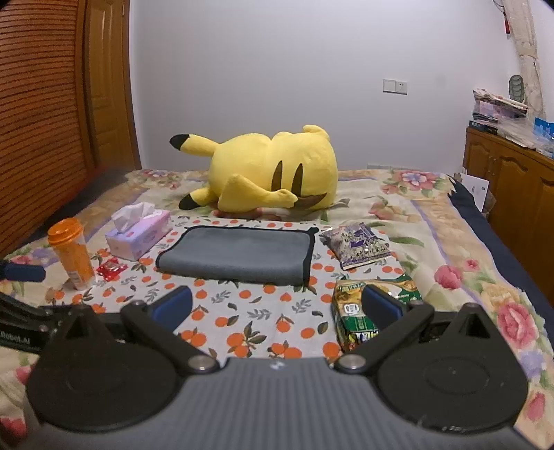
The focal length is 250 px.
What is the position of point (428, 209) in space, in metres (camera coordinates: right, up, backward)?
(0.495, 0.055, -0.744)

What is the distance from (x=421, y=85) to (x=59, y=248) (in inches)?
78.44

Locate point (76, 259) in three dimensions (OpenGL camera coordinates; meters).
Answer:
(-0.394, -0.065, -0.382)

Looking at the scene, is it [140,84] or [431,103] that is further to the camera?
[140,84]

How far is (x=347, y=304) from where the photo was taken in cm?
34.6

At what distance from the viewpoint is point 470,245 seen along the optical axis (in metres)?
0.551

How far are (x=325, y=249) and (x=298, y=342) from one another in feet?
0.829

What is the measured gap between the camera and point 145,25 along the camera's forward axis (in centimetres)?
137.8

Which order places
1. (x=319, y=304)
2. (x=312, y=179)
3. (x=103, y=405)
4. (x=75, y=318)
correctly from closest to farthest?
(x=103, y=405)
(x=75, y=318)
(x=319, y=304)
(x=312, y=179)

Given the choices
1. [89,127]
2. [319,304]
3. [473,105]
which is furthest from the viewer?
[473,105]

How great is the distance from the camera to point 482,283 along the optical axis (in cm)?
42.2

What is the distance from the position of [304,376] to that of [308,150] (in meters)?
0.679

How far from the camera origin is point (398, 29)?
1.203 m

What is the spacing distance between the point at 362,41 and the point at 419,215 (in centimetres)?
133.2

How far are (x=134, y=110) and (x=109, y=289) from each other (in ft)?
6.342

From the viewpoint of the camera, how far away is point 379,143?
63.70 inches

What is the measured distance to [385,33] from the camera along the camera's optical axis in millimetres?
1240

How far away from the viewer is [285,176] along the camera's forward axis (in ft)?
2.293

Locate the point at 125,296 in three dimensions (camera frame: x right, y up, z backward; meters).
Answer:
(-0.287, -0.132, -0.408)

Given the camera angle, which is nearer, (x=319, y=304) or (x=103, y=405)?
(x=103, y=405)

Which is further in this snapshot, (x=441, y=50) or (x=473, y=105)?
(x=473, y=105)

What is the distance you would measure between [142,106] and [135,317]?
222.2 cm

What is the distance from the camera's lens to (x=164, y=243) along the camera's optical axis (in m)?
0.580
